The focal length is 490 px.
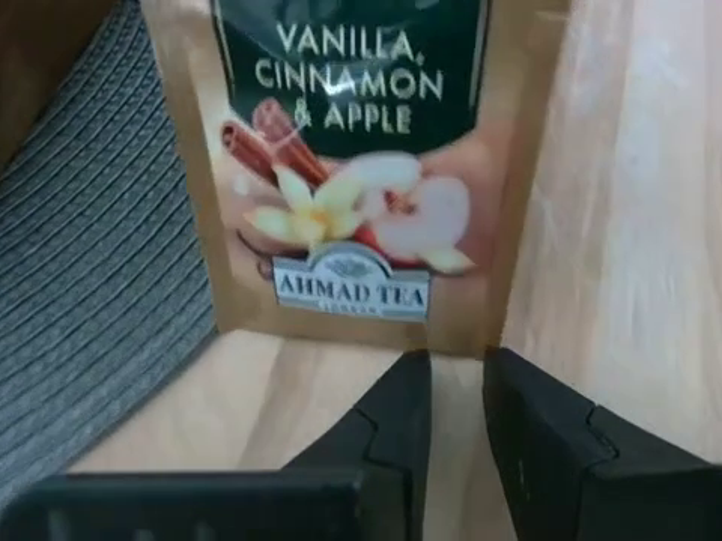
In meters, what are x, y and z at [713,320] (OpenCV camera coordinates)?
(0.078, 0.011, 0.099)

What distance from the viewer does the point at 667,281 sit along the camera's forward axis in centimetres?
10.4

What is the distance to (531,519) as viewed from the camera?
7.4 centimetres

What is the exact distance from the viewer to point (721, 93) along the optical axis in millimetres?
120

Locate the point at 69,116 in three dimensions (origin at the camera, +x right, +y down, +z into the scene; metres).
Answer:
(-0.080, -0.042, 0.142)

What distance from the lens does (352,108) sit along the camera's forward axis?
0.231 feet

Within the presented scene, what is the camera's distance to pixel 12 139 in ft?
0.46

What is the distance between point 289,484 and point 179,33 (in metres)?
0.06

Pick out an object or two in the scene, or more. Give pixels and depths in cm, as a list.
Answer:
- sachet [351,166]: 7.6 cm

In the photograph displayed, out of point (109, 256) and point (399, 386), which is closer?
point (399, 386)

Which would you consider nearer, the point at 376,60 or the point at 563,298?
the point at 376,60

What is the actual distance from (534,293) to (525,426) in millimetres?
40

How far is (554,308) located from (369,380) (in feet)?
0.14

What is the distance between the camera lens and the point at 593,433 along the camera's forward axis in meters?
0.06

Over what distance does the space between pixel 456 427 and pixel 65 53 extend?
15.0 cm

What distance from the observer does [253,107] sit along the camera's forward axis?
0.244 feet

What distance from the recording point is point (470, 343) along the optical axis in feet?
0.32

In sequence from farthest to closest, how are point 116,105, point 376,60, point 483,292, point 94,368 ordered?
1. point 116,105
2. point 94,368
3. point 483,292
4. point 376,60
